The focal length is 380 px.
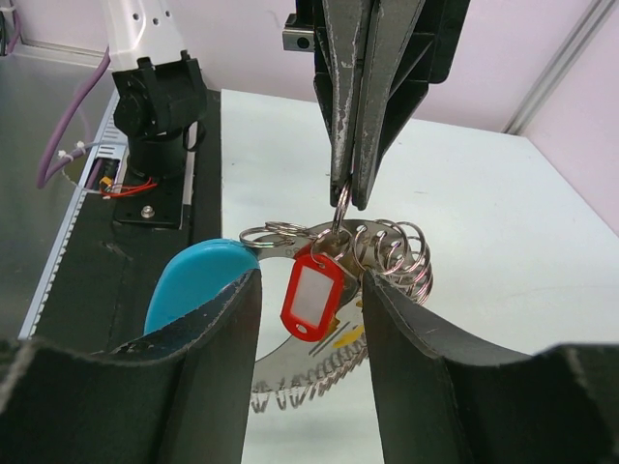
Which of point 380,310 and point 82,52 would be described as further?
point 82,52

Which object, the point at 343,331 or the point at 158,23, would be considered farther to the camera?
the point at 158,23

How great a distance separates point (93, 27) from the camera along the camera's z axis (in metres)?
0.622

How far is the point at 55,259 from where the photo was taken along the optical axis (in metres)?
0.368

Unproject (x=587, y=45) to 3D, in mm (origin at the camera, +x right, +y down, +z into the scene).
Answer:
(559, -385, 764)

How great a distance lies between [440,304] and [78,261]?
40.4 centimetres

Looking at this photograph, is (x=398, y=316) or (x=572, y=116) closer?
(x=398, y=316)

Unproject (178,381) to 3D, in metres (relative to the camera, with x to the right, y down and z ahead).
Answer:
(-0.021, 0.023, 0.059)

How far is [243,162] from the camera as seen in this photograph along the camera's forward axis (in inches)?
21.92

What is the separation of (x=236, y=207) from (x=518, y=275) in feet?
1.342

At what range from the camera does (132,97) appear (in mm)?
374

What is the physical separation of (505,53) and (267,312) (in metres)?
0.755

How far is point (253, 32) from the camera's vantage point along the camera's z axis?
681mm

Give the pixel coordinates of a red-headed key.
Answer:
(311, 295)

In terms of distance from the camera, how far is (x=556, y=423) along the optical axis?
0.035m

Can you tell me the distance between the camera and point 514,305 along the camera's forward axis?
495 mm

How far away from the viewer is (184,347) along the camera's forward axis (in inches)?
2.92

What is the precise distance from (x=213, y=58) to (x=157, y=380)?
75.9 cm

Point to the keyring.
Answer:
[392,253]
